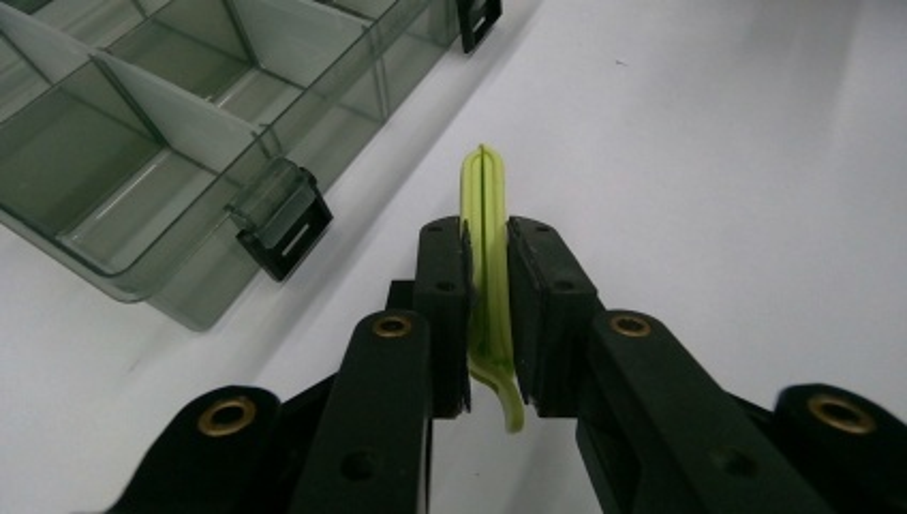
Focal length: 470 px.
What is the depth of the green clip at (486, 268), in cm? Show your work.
Physical size ≈ 5.1 cm
Opposite edges: (477, 151), (496, 394)
Size in the image = √((496 − 477)² + (394 − 151)²) = 244 px
Depth = focal length × physical size ÷ size in the image = 470 × 5.1 ÷ 244 = 9.8 cm
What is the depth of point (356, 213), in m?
0.158
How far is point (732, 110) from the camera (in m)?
0.180
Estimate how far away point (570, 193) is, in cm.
16.1
